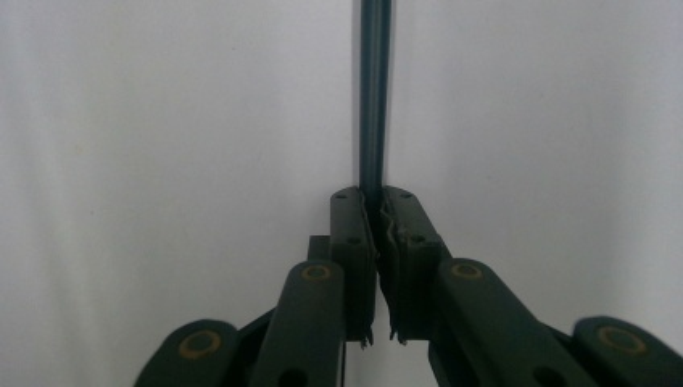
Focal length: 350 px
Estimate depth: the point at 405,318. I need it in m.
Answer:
0.076 metres
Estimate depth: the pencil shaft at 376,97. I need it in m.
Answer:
0.098 metres
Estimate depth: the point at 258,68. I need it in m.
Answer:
0.101 metres
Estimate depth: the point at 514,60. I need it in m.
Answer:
0.100 metres
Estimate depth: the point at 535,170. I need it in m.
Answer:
0.106 metres
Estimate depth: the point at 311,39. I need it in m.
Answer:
0.099 metres
